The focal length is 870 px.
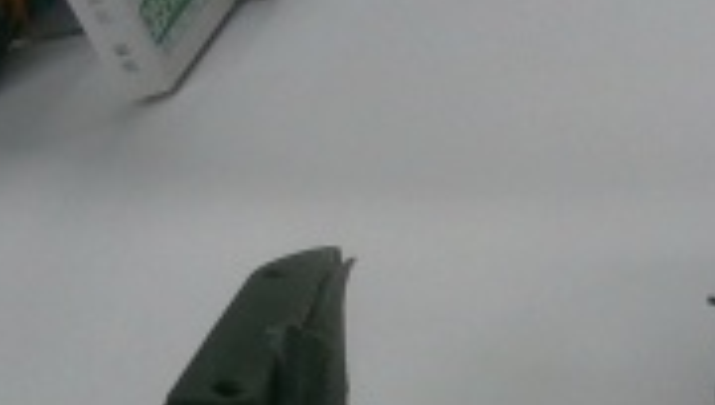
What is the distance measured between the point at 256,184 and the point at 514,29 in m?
0.082

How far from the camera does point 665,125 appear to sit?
0.607 feet

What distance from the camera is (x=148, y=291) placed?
222 millimetres

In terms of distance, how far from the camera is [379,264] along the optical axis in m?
0.193

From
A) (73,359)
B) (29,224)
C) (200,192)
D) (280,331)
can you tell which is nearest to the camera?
(280,331)

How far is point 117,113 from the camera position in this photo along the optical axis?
0.305 metres

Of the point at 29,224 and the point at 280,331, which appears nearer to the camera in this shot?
the point at 280,331

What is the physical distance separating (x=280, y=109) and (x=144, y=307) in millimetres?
74

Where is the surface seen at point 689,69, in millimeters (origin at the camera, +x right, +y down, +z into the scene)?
(77, -31, 194)

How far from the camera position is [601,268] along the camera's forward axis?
163 millimetres

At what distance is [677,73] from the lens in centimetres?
19.6

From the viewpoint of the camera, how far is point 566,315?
15.9 cm

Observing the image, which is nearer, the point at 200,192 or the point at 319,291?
the point at 319,291

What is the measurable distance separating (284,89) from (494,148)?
0.280 feet

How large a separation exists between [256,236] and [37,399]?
6.3cm

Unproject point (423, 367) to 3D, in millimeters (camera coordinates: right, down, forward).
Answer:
(13, 32, 166)

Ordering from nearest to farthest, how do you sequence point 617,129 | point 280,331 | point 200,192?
point 280,331 → point 617,129 → point 200,192

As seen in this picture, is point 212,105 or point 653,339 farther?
point 212,105

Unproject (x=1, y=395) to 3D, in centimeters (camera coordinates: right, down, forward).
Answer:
(-8.5, 4.7, 21.8)

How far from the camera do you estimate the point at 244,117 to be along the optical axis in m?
0.266

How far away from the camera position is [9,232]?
0.905ft

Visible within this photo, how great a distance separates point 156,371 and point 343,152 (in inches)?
2.86
